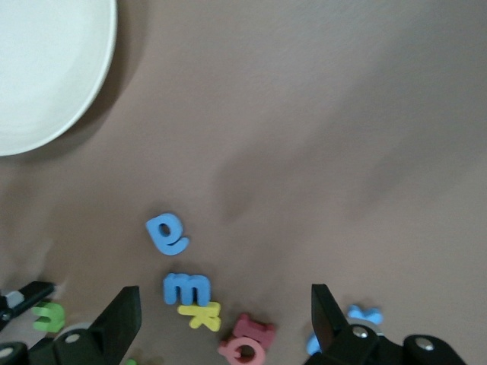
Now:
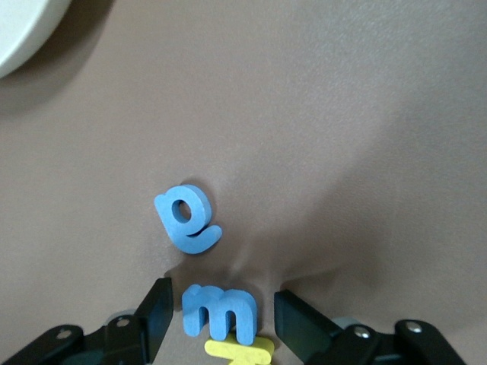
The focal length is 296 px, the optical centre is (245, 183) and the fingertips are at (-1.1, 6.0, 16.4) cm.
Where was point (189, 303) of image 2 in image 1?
[168, 284]
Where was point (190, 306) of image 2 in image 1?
[169, 286]
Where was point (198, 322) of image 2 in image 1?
[174, 295]
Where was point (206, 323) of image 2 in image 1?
[179, 296]
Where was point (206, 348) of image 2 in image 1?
[178, 311]
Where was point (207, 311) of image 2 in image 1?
[179, 288]
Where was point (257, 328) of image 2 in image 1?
[211, 297]
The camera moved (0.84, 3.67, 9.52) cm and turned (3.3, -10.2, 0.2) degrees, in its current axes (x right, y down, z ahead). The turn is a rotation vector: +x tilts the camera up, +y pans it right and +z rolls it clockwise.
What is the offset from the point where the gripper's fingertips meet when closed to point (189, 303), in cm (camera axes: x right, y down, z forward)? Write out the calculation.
Same point in image 1: (168, 284)
Lens distortion: small
With the camera's turn undone = (168, 284) rotated by (-3.3, 10.2, -0.2) degrees = (222, 300)
Parallax in x = 222 - 189 = 33 px
Pixels from centre = 222 - 245 = -23 px
Depth = (focal length * move right - pixels from centre * move ahead) / parallax = (296 * 0.84 - (-23) * 9.52) / 33 = (248.64 - (-218.96)) / 33 = 467.6 / 33 = 14.2 cm
Right of the camera = (x - centre x) * depth / focal length = (189 - 245) * 14.2 / 296 = -2.7 cm
Down from the camera = (y - centre y) * depth / focal length = (303 - 183) * 14.2 / 296 = 5.8 cm
From the fingertips = (right, down, depth) - fingertips = (-2.7, 5.8, 14.2) - (-1.1, 6.0, 16.4) = (-1.6, -0.2, -2.2) cm
Would the fingertips close on that exact spot? yes
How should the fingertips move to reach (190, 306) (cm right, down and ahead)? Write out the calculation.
Same point in image 1: (169, 286)
Lens distortion: small
With the camera's turn undone = (169, 286) rotated by (-3.3, 10.2, -0.2) degrees = (223, 302)
Parallax in x = 223 - 190 = 33 px
Pixels from centre = 223 - 245 = -22 px
Depth = (focal length * move right - pixels from centre * move ahead) / parallax = (296 * 0.84 - (-22) * 9.52) / 33 = (248.64 - (-209.44)) / 33 = 458.08 / 33 = 13.9 cm
Right of the camera = (x - centre x) * depth / focal length = (190 - 245) * 13.9 / 296 = -2.6 cm
Down from the camera = (y - centre y) * depth / focal length = (306 - 183) * 13.9 / 296 = 5.8 cm
From the fingertips = (right, down, depth) - fingertips = (-2.6, 5.8, 13.9) - (-1.1, 6.0, 16.4) = (-1.5, -0.2, -2.5) cm
Would the fingertips close on that exact spot? yes
